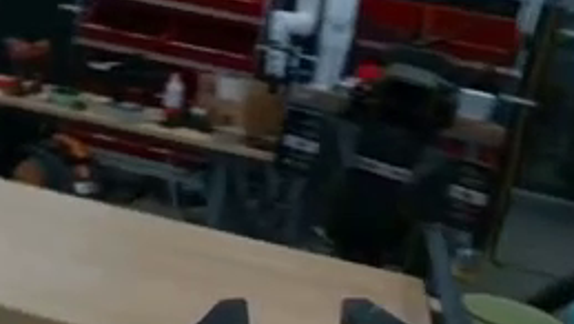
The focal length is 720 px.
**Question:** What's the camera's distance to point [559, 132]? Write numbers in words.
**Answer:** Four hundred fifty-one centimetres

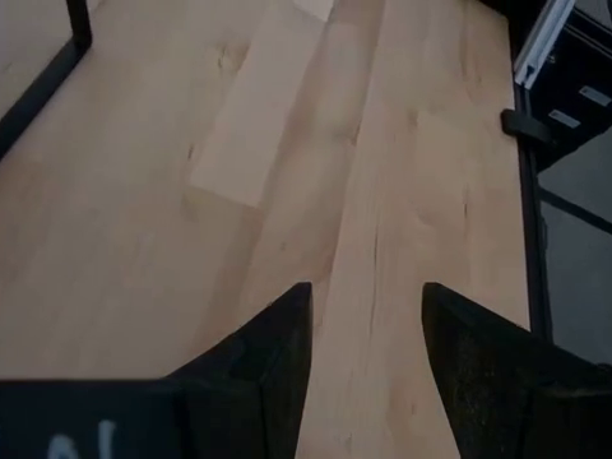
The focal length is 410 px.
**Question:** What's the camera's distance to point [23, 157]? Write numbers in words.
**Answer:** Twenty-one centimetres

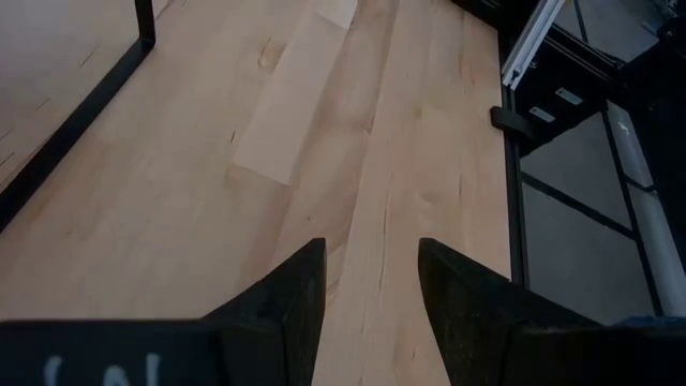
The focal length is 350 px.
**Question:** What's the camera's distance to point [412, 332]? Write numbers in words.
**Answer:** Twenty-three centimetres

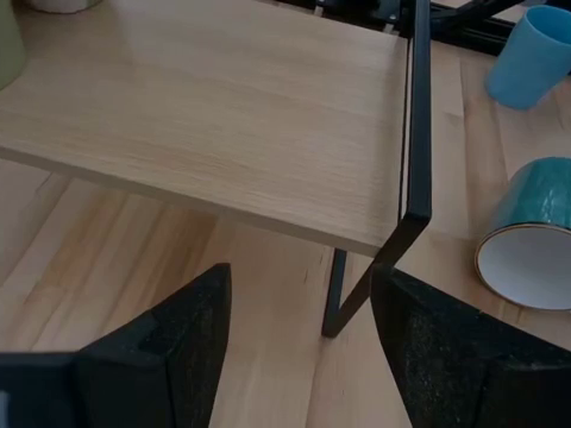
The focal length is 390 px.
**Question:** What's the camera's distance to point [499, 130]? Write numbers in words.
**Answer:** Fifty centimetres

